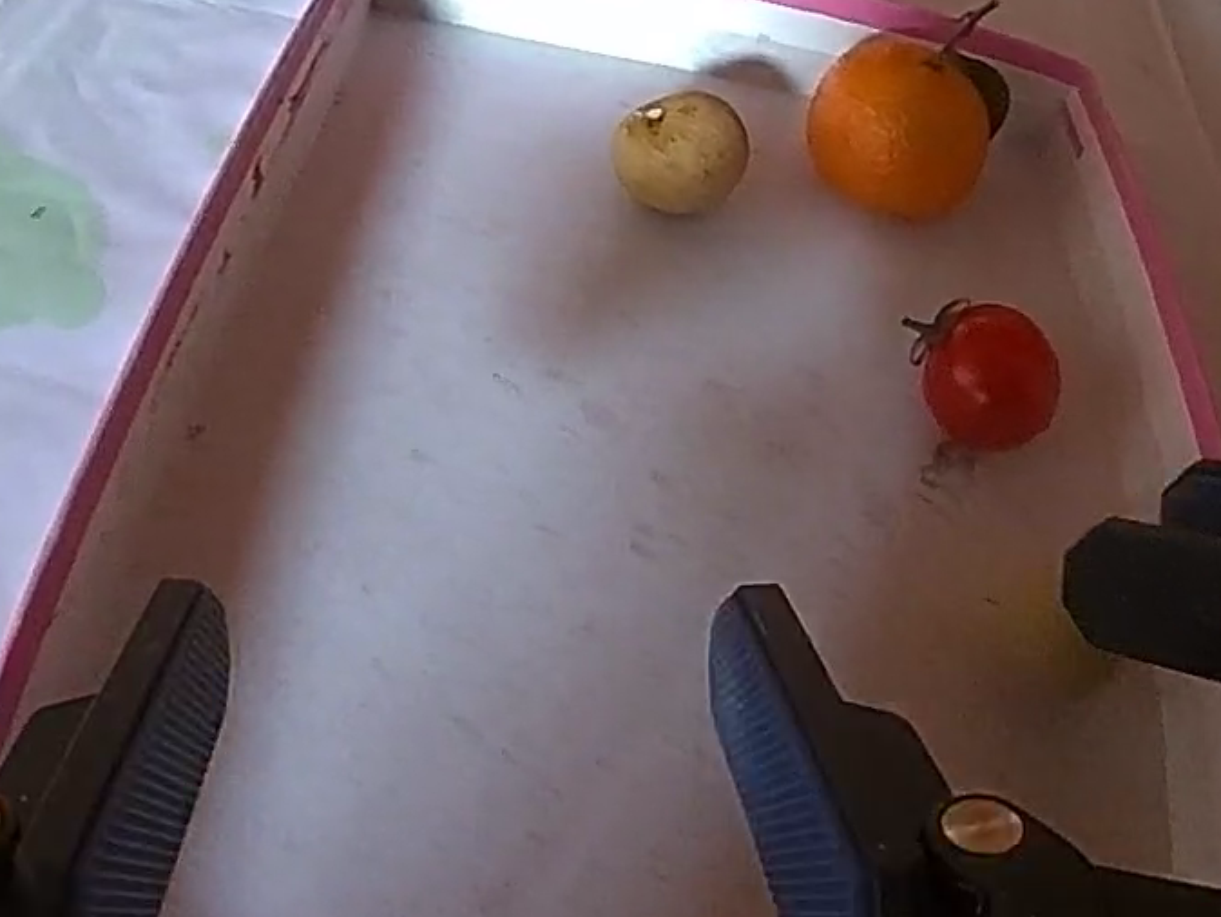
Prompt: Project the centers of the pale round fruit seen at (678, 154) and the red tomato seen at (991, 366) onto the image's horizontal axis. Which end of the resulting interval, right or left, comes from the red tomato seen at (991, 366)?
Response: Right

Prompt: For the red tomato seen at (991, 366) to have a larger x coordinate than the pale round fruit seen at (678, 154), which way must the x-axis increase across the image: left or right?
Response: Right

